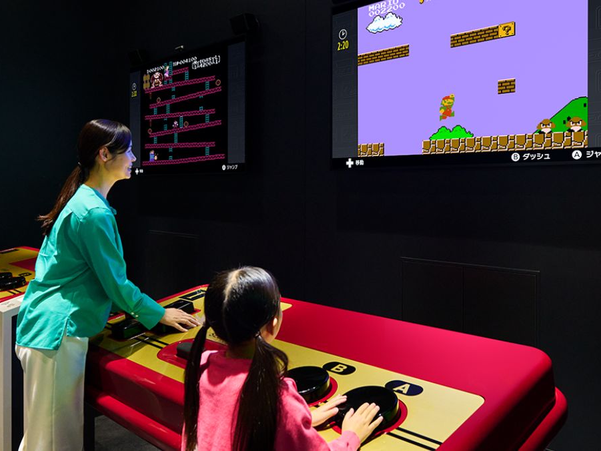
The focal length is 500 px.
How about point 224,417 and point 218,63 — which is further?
point 218,63

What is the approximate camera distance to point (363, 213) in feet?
9.92

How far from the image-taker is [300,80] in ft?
10.9

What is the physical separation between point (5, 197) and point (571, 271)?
4462mm

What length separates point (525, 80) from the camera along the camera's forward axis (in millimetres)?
2312

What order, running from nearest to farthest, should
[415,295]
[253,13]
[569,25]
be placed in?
[569,25], [415,295], [253,13]

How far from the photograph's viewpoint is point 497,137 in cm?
240

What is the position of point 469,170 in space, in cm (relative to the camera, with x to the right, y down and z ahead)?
(84, -28, 257)

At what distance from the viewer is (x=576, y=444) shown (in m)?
2.34

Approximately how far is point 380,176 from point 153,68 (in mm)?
2397

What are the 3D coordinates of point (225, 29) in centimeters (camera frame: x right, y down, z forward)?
(-57, -148, 380)

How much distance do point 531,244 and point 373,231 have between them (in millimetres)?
872

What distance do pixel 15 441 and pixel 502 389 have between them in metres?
1.96

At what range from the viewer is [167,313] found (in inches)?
63.0

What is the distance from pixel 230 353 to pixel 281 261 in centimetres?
251

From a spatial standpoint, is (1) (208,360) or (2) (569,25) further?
(2) (569,25)

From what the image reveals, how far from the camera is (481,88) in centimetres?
244

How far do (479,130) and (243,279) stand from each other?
1.86 m

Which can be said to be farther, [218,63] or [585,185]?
[218,63]

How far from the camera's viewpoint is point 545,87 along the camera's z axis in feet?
7.40

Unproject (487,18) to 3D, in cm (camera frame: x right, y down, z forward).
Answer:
(88, -97, 241)

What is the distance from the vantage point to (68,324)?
1.54 meters

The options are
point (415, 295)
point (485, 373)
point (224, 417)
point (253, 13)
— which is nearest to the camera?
point (224, 417)
